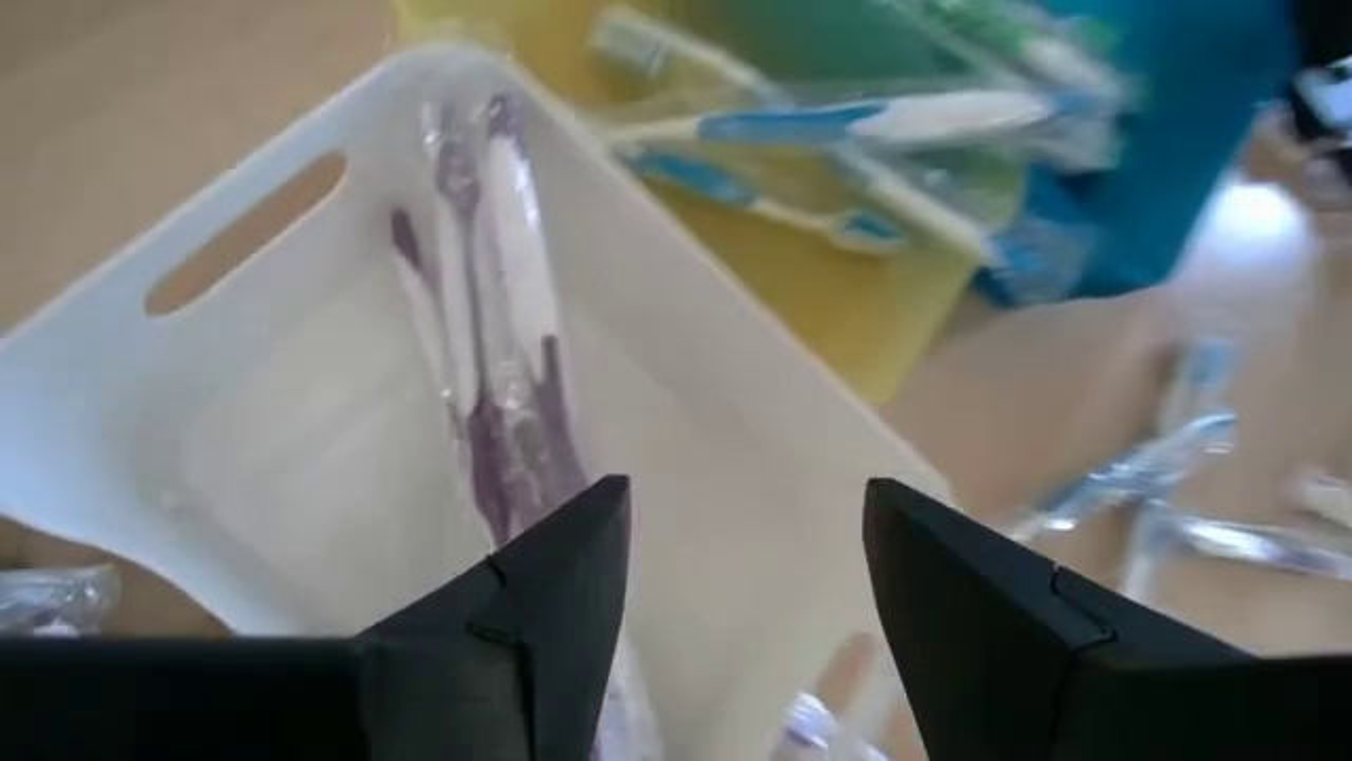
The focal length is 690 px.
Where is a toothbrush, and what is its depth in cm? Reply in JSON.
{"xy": [852, 229], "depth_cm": 27.5}
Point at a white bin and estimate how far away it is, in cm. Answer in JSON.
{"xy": [222, 436], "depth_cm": 19.9}
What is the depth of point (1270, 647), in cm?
33.0
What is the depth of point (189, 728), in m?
0.036
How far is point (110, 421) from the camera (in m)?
0.178
